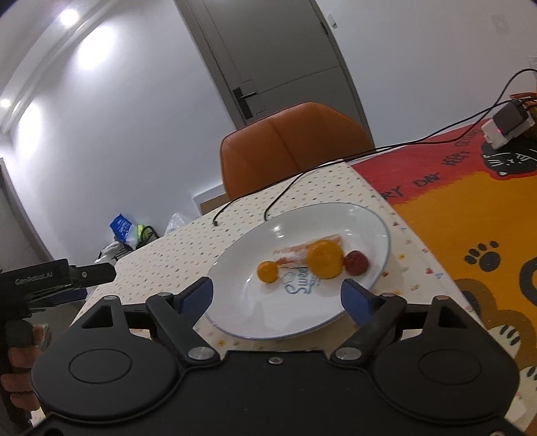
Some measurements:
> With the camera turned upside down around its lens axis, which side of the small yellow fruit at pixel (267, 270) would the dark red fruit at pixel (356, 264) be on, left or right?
left
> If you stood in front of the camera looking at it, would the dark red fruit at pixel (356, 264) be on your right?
no
